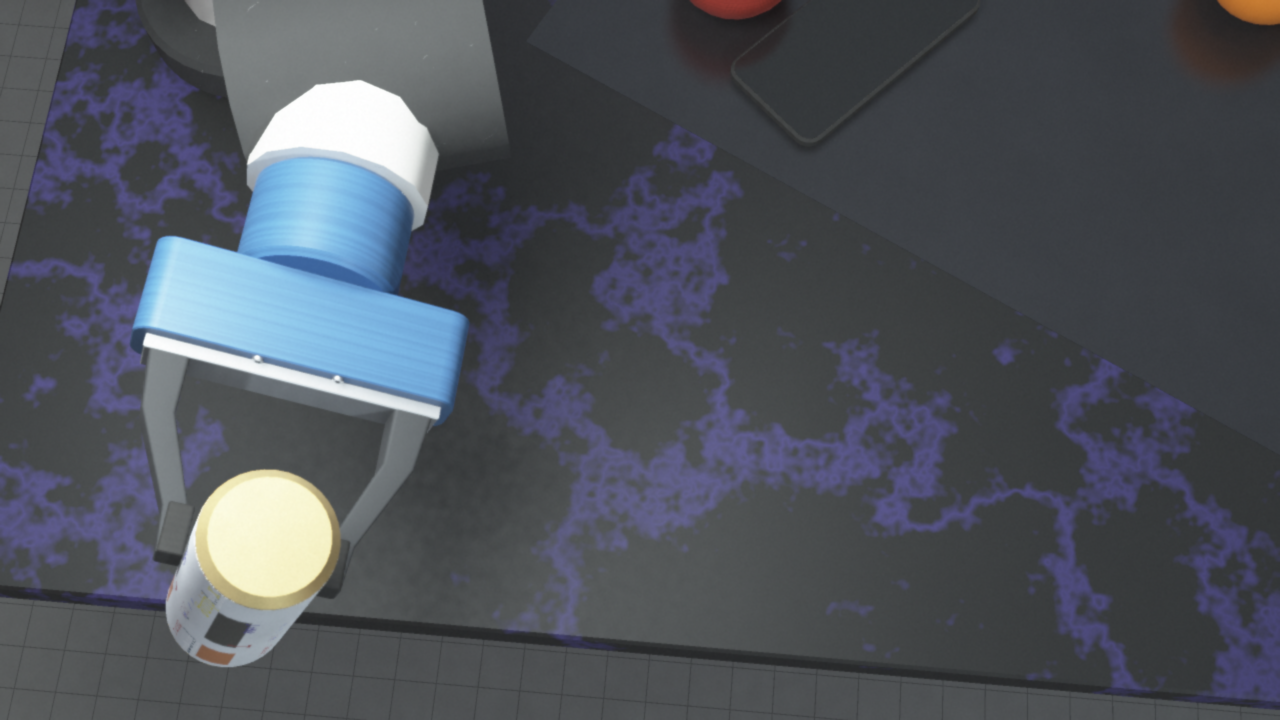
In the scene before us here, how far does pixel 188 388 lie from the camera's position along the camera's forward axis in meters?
0.92

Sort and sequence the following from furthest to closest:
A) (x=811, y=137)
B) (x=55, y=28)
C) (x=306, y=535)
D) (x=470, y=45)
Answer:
(x=55, y=28) → (x=811, y=137) → (x=470, y=45) → (x=306, y=535)

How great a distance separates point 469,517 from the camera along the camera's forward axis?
0.89 meters

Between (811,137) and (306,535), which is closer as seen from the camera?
(306,535)

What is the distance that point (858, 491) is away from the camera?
89.4 cm

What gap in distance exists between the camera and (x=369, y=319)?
0.68 metres

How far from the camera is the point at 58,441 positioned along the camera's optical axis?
907 mm

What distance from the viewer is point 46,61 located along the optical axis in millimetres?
1687

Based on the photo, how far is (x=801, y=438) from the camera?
90.5 cm

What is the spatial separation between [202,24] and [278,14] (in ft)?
0.98

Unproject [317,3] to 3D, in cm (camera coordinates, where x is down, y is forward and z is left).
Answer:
(-15.6, 68.9, 14.1)

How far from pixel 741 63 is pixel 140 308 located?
457 mm

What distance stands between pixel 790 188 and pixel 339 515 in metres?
0.33

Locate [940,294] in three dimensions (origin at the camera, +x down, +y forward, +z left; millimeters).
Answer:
(-39, 936, -178)

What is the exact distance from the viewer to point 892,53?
3.224 feet

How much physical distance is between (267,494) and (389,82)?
20.2 centimetres

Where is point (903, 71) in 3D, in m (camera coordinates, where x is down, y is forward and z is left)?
(-0.179, 0.982, -0.164)

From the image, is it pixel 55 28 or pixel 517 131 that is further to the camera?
pixel 55 28

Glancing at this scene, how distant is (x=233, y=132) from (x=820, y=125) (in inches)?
14.24

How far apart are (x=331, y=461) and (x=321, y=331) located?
0.816 ft

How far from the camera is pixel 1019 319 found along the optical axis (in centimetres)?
93.0

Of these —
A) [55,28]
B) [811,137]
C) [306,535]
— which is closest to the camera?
[306,535]
